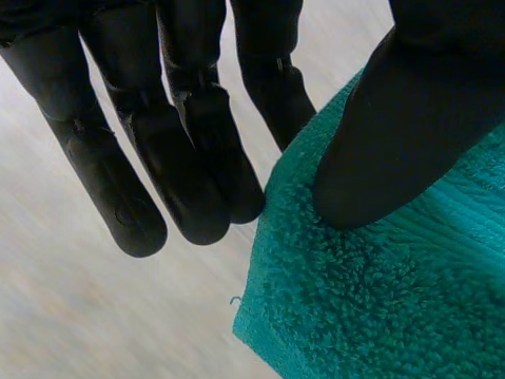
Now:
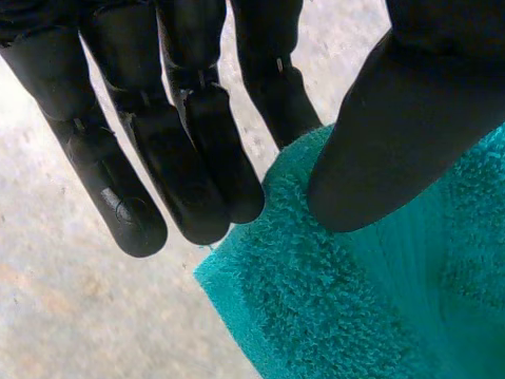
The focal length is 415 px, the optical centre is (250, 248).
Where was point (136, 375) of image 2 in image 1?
out of view
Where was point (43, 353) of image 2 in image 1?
[35, 352]
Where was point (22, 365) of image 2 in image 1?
[13, 363]
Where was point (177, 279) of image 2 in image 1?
[173, 288]
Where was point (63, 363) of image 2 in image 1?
[55, 364]
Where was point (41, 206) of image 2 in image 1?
[44, 207]
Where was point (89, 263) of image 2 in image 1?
[87, 267]
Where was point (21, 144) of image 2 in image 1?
[28, 143]
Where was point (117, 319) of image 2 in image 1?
[111, 323]
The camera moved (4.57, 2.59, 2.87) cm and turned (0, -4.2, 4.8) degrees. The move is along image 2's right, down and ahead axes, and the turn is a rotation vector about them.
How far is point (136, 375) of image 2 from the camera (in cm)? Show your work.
Match in image 1: out of view, so can't triangulate
Estimated depth ≈ 63.9 cm
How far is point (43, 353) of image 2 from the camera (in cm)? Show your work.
Match in image 1: (35, 352)
Lens distortion: small
With the camera's turn undone = (35, 352) rotated by (0, 4.2, -4.8) degrees = (81, 364)
Disparity in x = 81 − 43 = 38 px
Pixels from centre = 81 − 250 = -169 px
Depth = (focal length × move right − pixels from centre × move ahead) ÷ disparity = (415 × 4.57 − (-169) × 2.87) ÷ 38 = (1896.55 − (-485.03)) ÷ 38 = 2381.58 ÷ 38 = 62.7 cm
